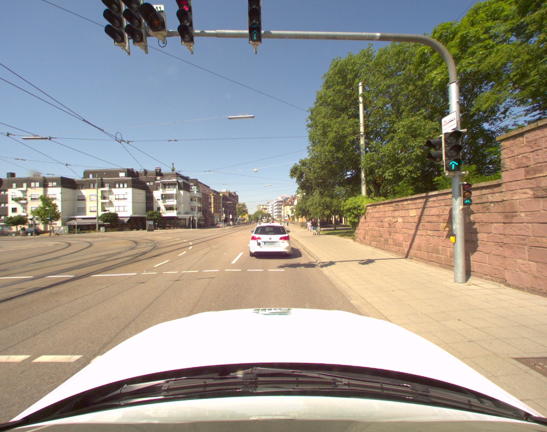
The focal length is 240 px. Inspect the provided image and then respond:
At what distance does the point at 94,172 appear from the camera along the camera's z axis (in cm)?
5833

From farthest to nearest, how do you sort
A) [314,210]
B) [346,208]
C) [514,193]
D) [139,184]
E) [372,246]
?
1. [139,184]
2. [314,210]
3. [346,208]
4. [372,246]
5. [514,193]

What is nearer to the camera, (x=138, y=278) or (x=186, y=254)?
(x=138, y=278)

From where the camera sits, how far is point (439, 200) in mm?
5575

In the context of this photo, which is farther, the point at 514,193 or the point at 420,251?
the point at 420,251

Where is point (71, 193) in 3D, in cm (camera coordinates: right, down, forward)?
(-4759, -515, 5470)

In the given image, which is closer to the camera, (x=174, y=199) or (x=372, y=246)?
(x=372, y=246)

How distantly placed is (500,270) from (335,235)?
14.2 metres

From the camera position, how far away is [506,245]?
4.73 m

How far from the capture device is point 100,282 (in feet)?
20.7

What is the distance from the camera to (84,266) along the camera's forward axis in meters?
8.94

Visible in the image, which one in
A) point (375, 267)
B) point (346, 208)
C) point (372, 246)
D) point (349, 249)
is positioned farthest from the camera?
point (346, 208)

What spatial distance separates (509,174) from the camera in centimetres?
463

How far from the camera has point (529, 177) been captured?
169 inches

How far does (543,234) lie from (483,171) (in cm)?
166

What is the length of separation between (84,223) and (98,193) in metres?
7.45

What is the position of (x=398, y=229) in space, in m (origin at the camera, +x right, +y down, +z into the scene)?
(4.60, 0.51, 8.80)

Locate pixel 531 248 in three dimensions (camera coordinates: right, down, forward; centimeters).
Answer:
(455, 56, 428)

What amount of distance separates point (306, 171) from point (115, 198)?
182ft

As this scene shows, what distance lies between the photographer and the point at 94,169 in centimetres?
5809

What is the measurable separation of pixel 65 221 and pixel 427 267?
69441 millimetres

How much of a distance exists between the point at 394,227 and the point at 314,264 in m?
3.60

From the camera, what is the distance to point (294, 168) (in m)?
18.9
